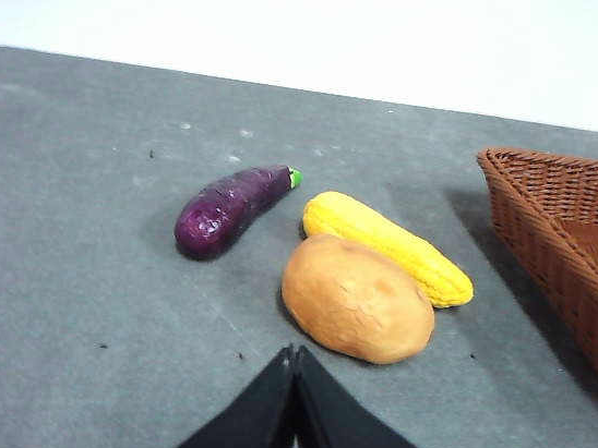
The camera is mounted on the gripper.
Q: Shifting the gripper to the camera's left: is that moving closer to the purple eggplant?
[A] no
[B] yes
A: B
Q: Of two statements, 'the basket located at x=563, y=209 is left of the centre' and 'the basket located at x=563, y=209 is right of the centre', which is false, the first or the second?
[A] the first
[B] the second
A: A
